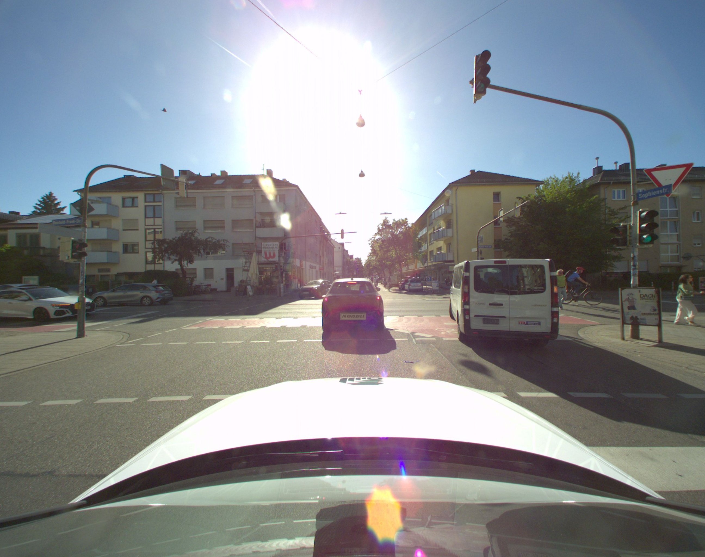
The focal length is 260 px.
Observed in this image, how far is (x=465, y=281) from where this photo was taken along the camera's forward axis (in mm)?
5680

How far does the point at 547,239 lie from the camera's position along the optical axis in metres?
22.8

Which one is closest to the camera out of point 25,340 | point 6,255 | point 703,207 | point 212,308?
point 25,340

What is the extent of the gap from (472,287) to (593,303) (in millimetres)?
12062

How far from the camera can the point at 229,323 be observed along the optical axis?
9650mm

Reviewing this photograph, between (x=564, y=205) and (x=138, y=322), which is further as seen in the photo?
(x=564, y=205)

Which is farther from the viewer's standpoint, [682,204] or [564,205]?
[682,204]

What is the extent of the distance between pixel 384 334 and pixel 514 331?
3075 mm

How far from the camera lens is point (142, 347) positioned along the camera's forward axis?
6453mm

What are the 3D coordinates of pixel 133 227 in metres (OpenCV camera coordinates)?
(-26.79, -5.86, 31.58)

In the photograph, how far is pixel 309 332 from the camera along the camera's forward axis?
7.52 m

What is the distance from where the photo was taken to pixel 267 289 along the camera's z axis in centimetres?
3107

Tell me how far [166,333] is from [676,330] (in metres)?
14.9

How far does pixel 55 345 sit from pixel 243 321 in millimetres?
4657

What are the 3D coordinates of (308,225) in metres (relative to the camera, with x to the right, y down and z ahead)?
(-7.08, -7.31, 38.05)

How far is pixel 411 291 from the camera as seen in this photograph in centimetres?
2950

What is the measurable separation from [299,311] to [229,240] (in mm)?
23435

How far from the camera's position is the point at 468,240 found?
30524mm

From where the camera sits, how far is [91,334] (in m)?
8.34

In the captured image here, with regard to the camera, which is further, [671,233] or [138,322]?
[671,233]

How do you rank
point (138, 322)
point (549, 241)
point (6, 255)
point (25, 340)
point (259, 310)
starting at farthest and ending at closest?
point (6, 255), point (549, 241), point (259, 310), point (138, 322), point (25, 340)

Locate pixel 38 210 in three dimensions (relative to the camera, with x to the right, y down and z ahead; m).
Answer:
(-80.43, -16.65, 66.53)

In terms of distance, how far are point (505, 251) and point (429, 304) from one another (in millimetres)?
21220
